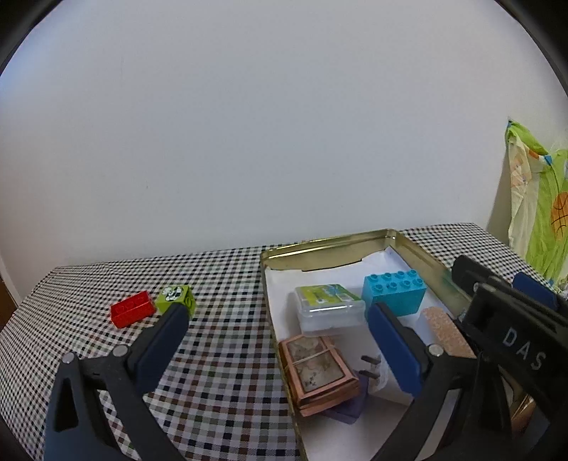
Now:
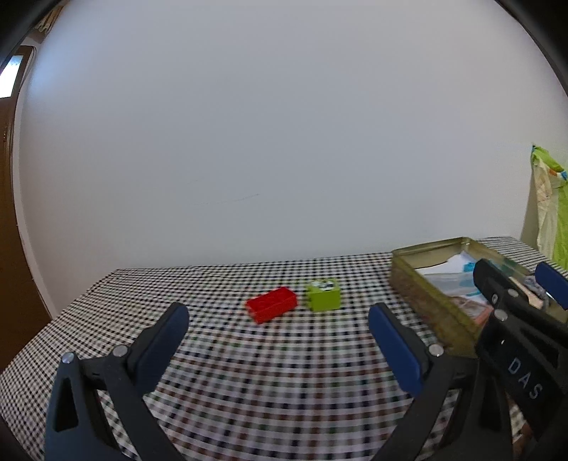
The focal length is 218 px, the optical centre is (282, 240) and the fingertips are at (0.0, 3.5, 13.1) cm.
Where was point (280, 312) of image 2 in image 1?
[139, 317]
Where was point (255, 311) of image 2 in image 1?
[116, 315]
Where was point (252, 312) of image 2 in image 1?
[113, 316]
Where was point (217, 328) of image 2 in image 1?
[92, 329]
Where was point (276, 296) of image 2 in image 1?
[135, 300]
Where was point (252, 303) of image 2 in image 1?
[114, 307]
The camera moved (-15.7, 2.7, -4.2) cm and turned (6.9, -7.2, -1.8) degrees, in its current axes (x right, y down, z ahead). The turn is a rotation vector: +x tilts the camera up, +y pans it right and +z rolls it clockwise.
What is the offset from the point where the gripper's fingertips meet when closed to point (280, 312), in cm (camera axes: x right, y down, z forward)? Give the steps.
Match in image 1: (139, 317)
Lens distortion: too large to triangulate
Depth by eye ≈ 26.7 cm
Right of the camera ≈ -0.2 cm
Down from the camera ≈ 9.1 cm
From the fingertips = (right, down, depth) − fingertips = (-0.2, 9.1, 26.7) − (0.0, 3.5, 13.1) = (-0.2, 5.6, 13.6) cm
Would the fingertips close on that exact spot? no
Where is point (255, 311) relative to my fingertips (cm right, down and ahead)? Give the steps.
Match in image 1: (116, 315)
Lens distortion: too large to triangulate
Depth by eye ≈ 25.1 cm
Right of the camera ≈ -3.2 cm
Down from the camera ≈ 8.6 cm
From the fingertips = (right, down, depth) − fingertips = (-3.2, 8.6, 25.1) − (0.0, 3.5, 13.1) = (-3.2, 5.1, 12.0) cm
Would the fingertips close on that exact spot? no
